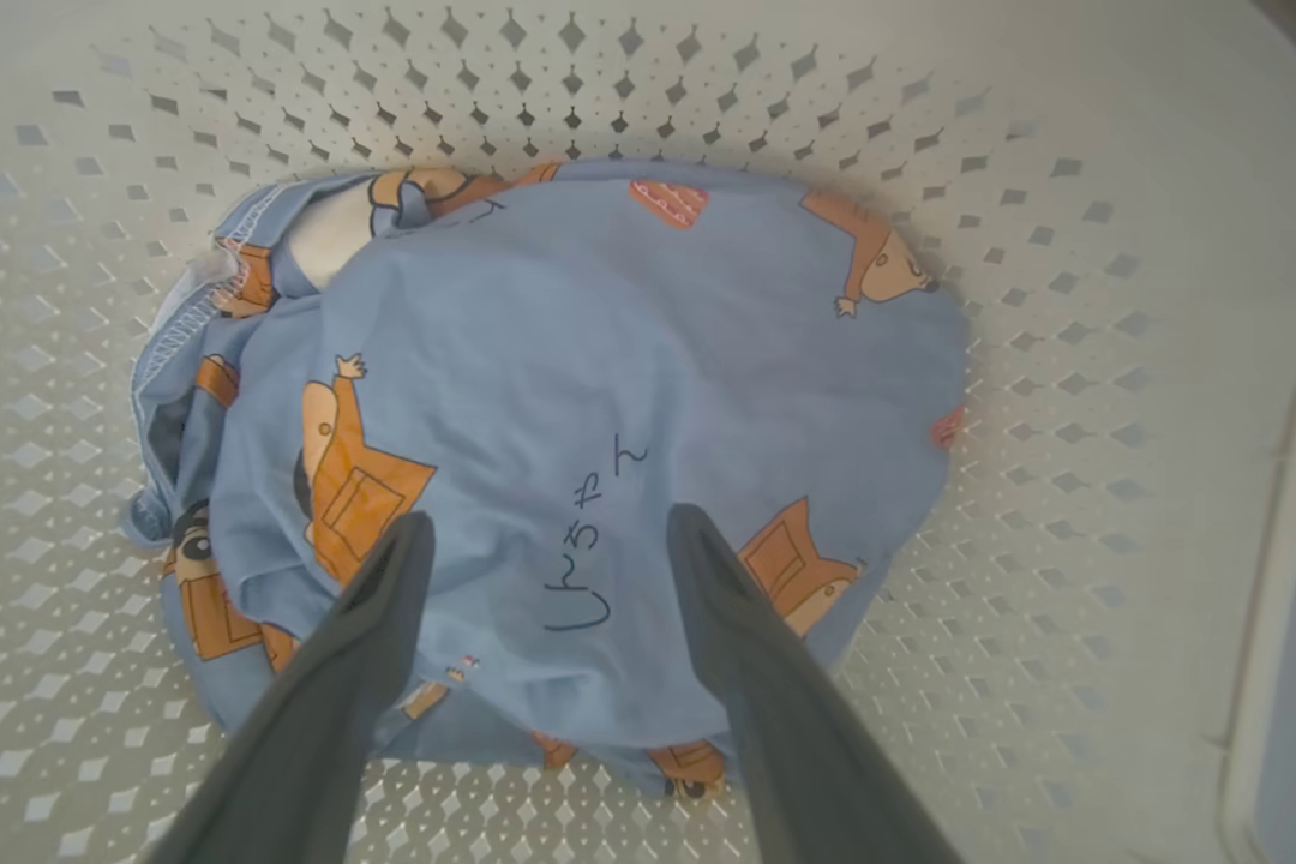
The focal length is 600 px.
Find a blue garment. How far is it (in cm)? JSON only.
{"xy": [599, 352], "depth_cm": 13.6}
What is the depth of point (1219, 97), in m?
0.086
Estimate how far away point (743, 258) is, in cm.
14.3
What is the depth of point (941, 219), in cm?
14.5
